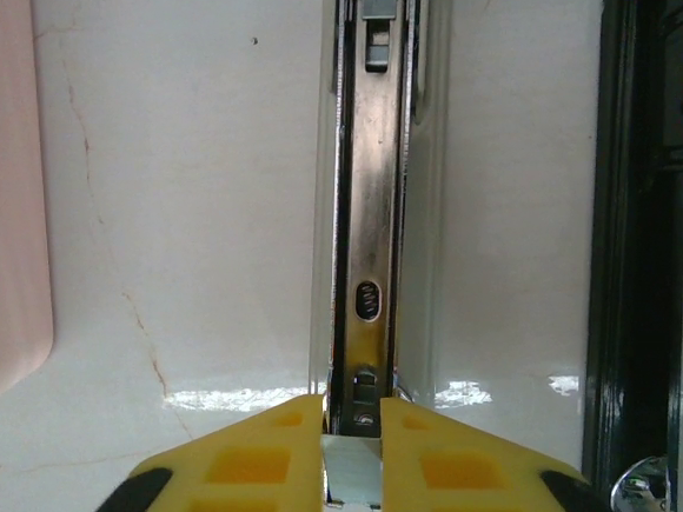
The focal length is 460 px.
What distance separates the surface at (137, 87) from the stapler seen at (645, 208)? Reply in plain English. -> About 5.5 inches.
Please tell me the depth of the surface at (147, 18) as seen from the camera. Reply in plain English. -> That's 5.2 inches.
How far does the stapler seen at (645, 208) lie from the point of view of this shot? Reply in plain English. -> Its depth is about 4.2 inches.
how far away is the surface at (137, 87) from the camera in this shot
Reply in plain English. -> Somewhere near 5.3 inches.
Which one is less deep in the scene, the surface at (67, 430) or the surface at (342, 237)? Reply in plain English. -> The surface at (342, 237) is closest.
